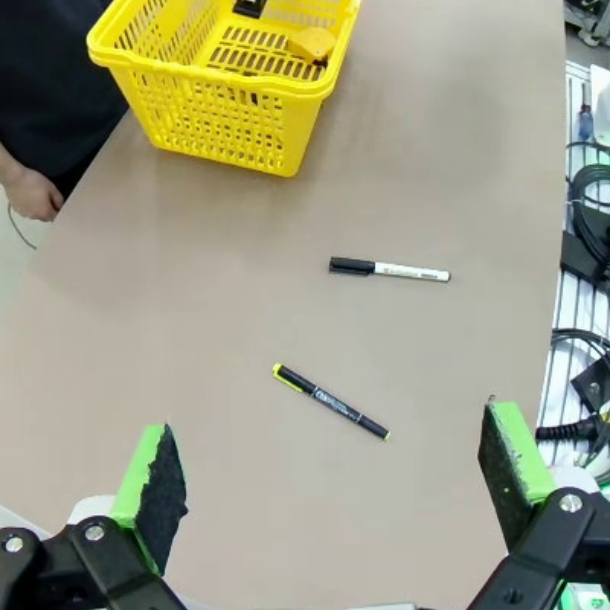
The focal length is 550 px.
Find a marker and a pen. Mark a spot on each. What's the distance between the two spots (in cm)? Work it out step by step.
Marker: pixel (388, 270), depth: about 60.7 cm
Pen: pixel (331, 401), depth: about 53.5 cm
Offset in the image plane: about 14.5 cm
Depth offset = 60.7 - 53.5 = 7.2 cm
Straight-line distance = sqrt(offset in the image plane^2 + depth offset^2) = sqrt(14.5^2 + 7.2^2) = 16.2 cm
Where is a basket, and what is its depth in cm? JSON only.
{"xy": [218, 116], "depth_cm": 56.9}
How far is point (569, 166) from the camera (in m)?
0.888
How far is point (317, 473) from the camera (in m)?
0.506
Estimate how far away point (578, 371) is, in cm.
71.2
